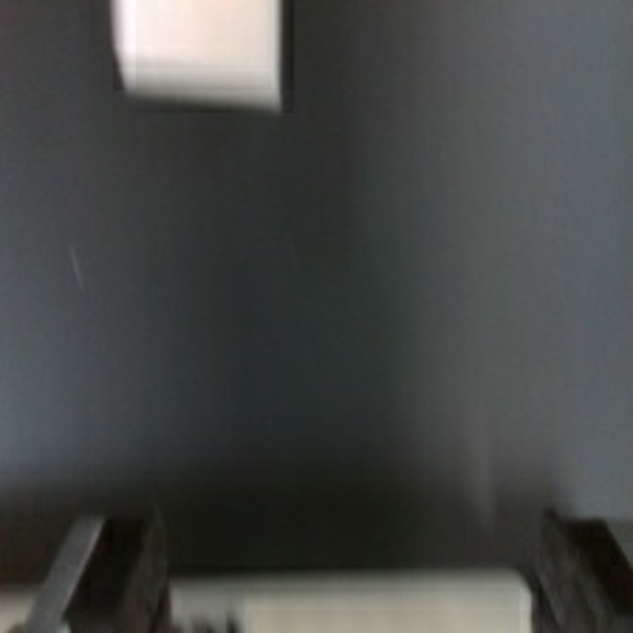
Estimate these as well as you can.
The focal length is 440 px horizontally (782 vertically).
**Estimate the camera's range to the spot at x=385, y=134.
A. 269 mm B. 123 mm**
B

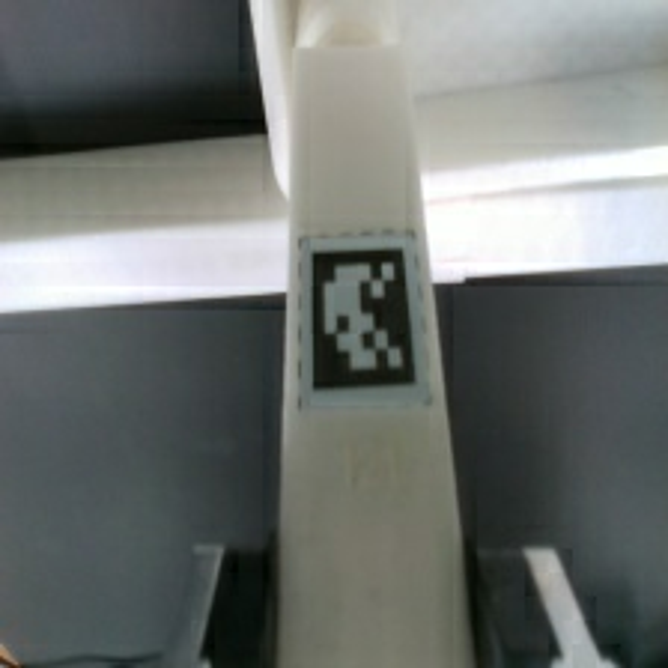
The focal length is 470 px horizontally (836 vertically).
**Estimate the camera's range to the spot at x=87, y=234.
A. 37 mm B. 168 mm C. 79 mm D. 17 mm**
B

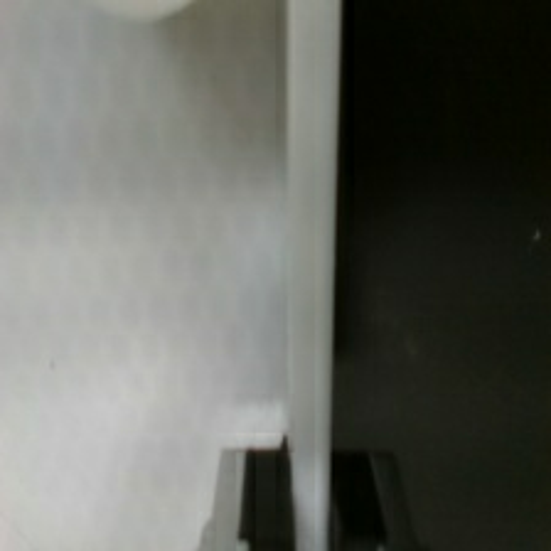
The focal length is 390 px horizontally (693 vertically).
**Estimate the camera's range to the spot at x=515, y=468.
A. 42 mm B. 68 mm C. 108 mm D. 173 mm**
C

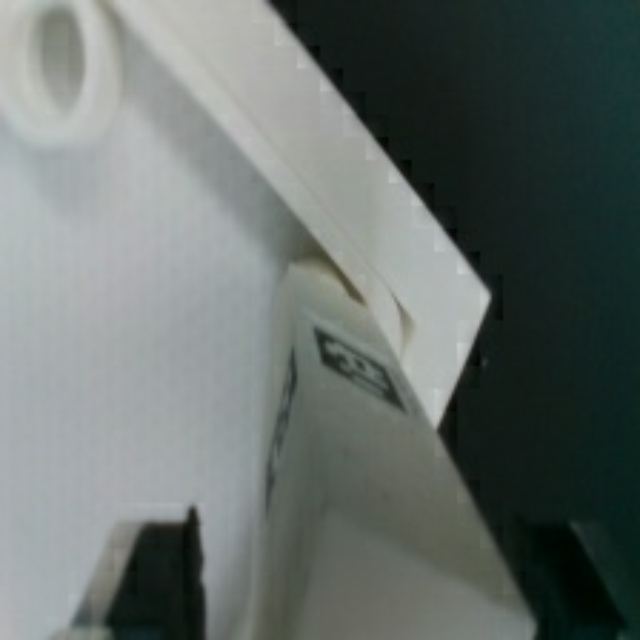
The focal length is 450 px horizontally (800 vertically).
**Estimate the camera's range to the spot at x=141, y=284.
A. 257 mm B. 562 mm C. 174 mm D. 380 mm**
C

